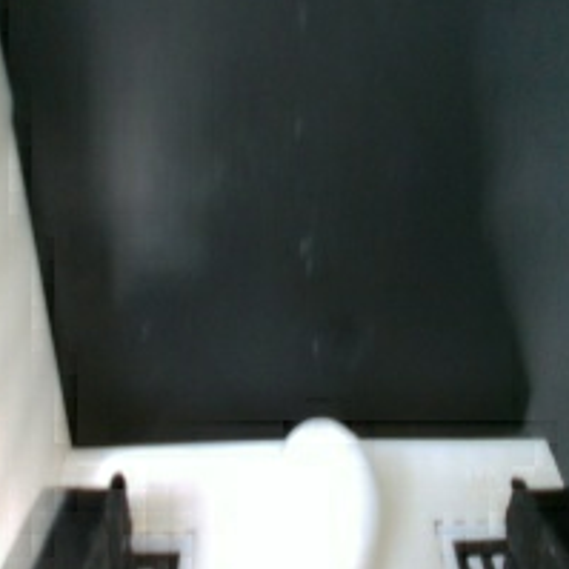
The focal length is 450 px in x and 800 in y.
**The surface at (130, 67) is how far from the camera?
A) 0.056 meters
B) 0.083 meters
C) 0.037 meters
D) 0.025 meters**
B

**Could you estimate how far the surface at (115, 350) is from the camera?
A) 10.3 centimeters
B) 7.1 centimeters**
A

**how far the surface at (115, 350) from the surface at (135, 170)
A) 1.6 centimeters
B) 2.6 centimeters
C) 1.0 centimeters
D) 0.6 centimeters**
B

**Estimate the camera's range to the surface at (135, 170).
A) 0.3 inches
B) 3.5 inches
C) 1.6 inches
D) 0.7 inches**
B

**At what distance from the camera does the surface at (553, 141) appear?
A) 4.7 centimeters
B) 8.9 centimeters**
B

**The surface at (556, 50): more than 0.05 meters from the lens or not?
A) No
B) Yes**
B

